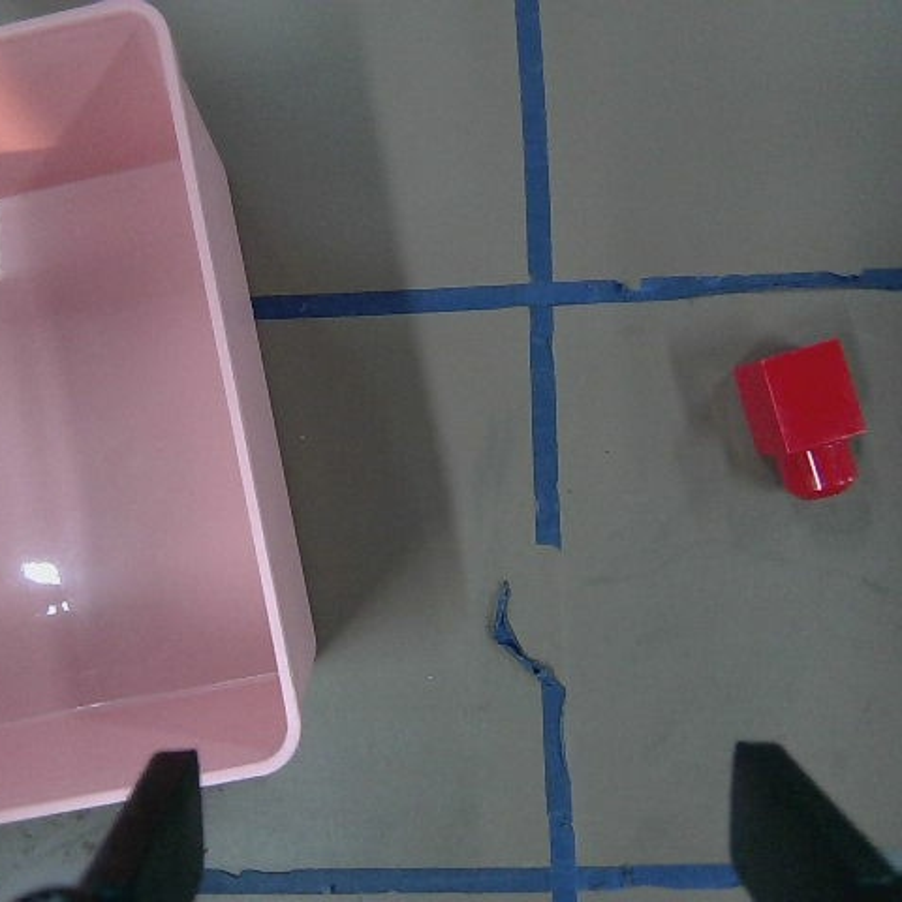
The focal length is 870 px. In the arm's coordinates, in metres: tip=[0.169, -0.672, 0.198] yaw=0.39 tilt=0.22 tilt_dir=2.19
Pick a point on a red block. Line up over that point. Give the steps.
Red block: at (801, 416)
Where the gripper would land: (454, 643)
Offset right in the image ≈ 0.131 m
Offset up in the image ≈ 0.085 m
Image right, in the arm's axes = (cos(yaw), sin(yaw)) = (cos(0.39), sin(0.39)) = (0.925, 0.380)
Image up, in the arm's axes = (-sin(yaw), cos(yaw)) = (-0.380, 0.925)
Move = offset right × image right + offset up × image up = 0.131 × (0.925, 0.380) + 0.085 × (-0.380, 0.925) = (0.089, 0.128) m
Target = tip + move = (0.169, -0.672) + (0.089, 0.128) = (0.258, -0.544) m
Length of the move = √(0.089² + 0.128²) = 0.156 m
Already lined up (within 0.02 m)? 0.156 ≥ 0.02, so no
